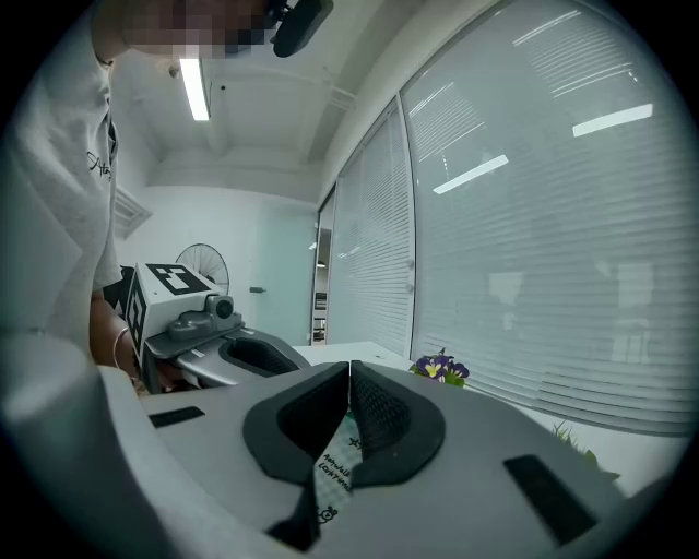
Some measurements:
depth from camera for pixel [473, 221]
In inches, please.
16.2
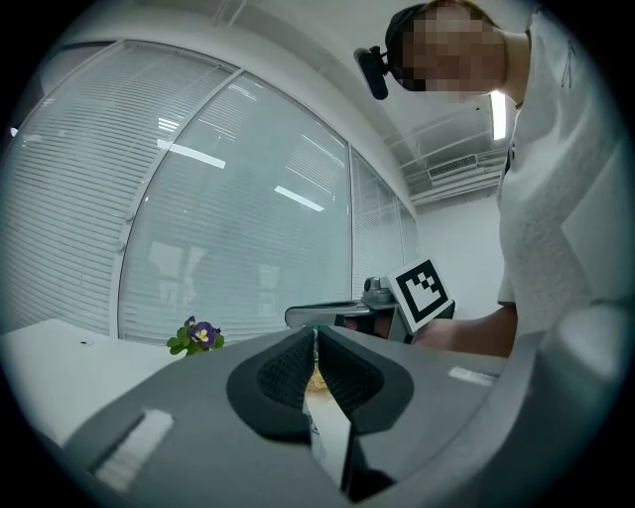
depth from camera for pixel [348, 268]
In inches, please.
36.6
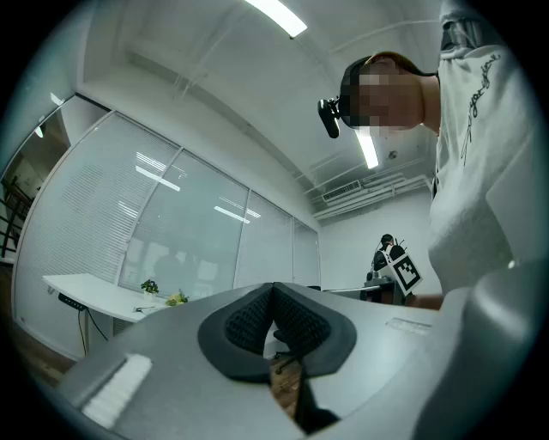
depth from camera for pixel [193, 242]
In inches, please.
44.3
